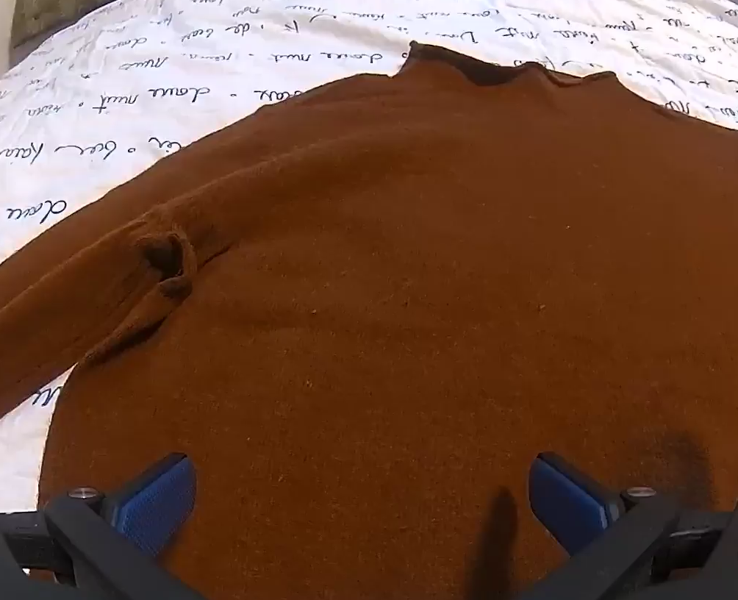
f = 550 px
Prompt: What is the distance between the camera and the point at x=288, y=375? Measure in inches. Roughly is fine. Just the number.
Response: 8

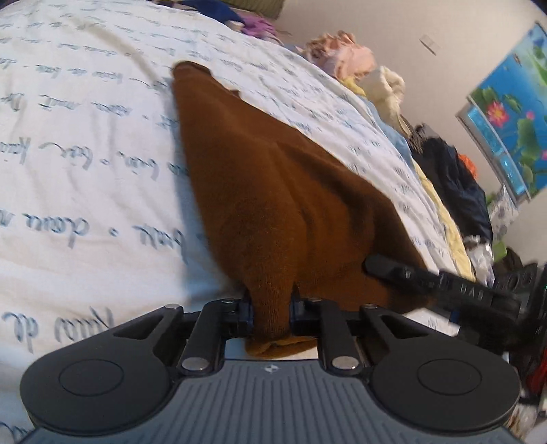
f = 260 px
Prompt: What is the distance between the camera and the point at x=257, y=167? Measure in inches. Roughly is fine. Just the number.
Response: 7

